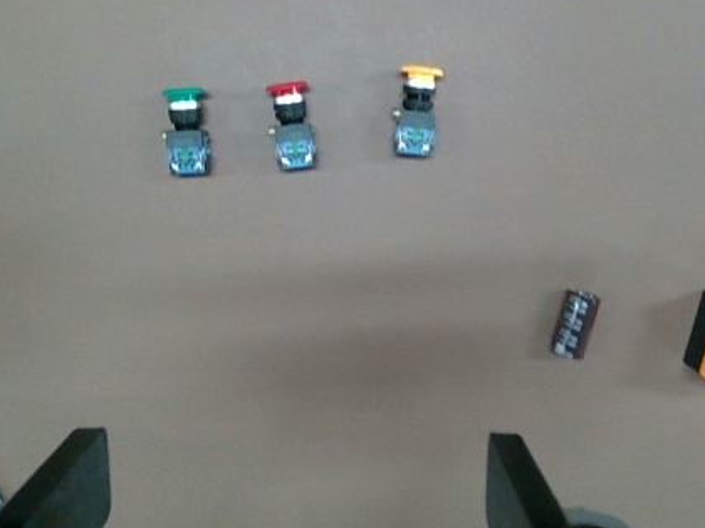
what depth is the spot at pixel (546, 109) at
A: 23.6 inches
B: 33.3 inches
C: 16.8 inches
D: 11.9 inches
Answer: A: 23.6 inches
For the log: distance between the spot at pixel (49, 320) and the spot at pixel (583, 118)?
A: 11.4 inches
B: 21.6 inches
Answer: B: 21.6 inches
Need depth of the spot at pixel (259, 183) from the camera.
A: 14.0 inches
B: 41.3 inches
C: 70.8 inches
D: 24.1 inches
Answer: D: 24.1 inches
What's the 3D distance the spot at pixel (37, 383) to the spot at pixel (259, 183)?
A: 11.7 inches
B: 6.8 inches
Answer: A: 11.7 inches
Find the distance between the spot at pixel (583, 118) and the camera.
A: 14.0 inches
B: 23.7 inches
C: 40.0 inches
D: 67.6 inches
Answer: B: 23.7 inches
